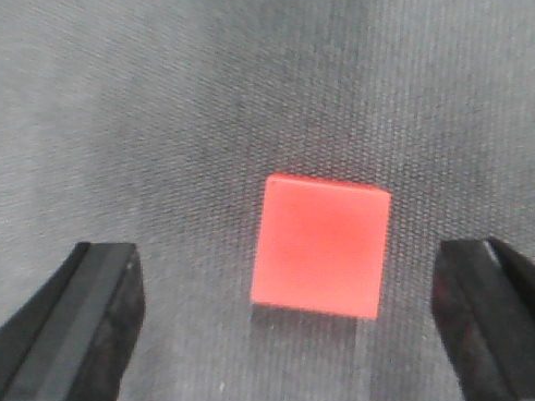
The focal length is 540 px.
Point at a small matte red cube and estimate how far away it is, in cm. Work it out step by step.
Position in the image: (321, 239)
Endpoints: (313, 310), (330, 181)
Span in the image = √((330 - 313)² + (310 - 181)²) = 130 px
Real span ≈ 3.4 cm
Depth = focal length × real span / span in the image = 540 × 3.4 / 130 = 14.1 cm
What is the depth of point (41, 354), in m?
0.078
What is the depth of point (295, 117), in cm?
17.5
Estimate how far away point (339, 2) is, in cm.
17.7
